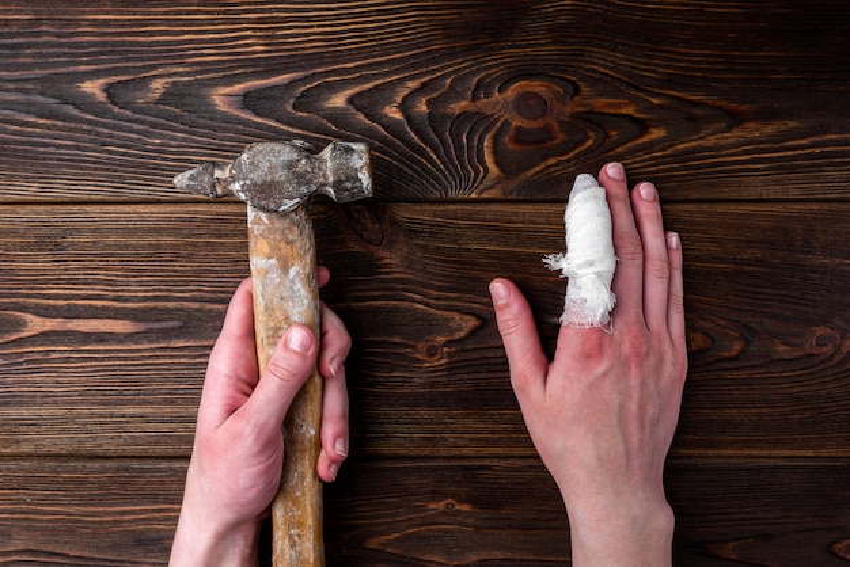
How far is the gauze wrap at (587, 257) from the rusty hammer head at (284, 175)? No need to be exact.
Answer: About 17 centimeters.
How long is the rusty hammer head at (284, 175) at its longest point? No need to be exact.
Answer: About 10 centimeters.
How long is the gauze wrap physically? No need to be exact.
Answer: About 8 centimeters.
